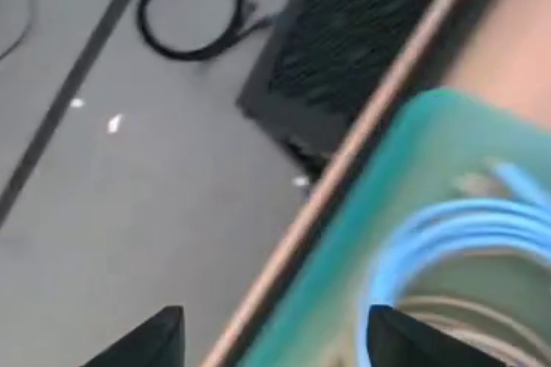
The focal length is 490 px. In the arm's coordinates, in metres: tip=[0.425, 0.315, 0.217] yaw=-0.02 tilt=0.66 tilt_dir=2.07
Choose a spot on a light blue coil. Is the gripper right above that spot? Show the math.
Light blue coil: pixel (462, 226)
Going straight down, the gripper lands at: (369, 335)
Error right in the picture ≈ 0.055 m
Error up in the picture ≈ 0.055 m
Picture right, in the arm's axes = (cos(yaw), sin(yaw)) = (cos(-0.02), sin(-0.02)) = (1.000, -0.020)
Picture up, in the arm's axes = (-sin(yaw), cos(yaw)) = (0.020, 1.000)
Move = error right × picture right + error up × picture up = 0.055 × (1.000, -0.020) + 0.055 × (0.020, 1.000) = (0.056, 0.054) m
Target = tip + move = (0.425, 0.315) + (0.056, 0.054) = (0.481, 0.369) m
Distance to move = √(0.056² + 0.054²) = 0.078 m
Lined up (within 0.02 m)? 0.078 ≥ 0.02, so no
